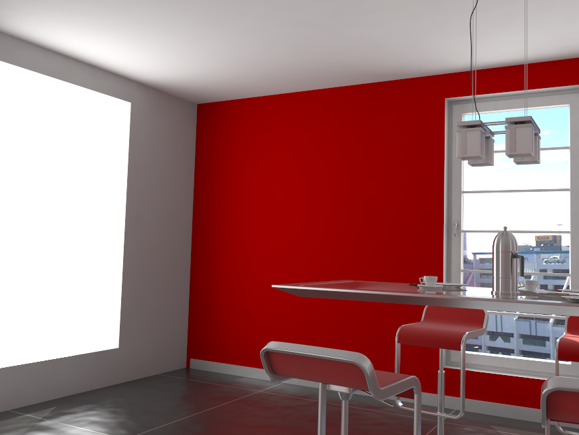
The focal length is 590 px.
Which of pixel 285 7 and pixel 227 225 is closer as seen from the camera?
pixel 285 7

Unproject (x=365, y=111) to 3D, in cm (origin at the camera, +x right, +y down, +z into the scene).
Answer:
(64, -90, 500)

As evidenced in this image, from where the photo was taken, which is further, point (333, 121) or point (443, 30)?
point (333, 121)

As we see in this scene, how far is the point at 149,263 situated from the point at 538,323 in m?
3.26

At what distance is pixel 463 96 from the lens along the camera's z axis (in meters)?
4.60

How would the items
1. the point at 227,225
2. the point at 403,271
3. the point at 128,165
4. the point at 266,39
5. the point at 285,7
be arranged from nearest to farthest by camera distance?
the point at 285,7, the point at 266,39, the point at 403,271, the point at 128,165, the point at 227,225

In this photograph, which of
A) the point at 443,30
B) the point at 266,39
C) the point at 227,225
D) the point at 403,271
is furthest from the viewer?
the point at 227,225

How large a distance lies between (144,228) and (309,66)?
80.4 inches

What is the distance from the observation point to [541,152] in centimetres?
441

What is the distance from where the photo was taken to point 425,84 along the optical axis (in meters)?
4.76

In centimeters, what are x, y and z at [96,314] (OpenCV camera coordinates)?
(-168, 85, 516)

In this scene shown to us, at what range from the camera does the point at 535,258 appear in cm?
438

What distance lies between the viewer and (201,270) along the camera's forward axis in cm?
576

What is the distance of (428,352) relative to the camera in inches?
182

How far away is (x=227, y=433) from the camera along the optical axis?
374 centimetres

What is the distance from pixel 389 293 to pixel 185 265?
145 inches

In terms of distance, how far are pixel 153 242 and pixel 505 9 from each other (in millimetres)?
3480

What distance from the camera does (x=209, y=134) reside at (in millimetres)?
5816

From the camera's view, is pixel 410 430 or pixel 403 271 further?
pixel 403 271

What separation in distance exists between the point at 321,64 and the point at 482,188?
158 cm

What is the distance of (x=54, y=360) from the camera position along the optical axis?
4.45 meters

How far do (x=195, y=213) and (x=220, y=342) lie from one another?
127 cm

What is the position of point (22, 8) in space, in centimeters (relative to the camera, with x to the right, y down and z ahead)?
(-165, -129, 365)
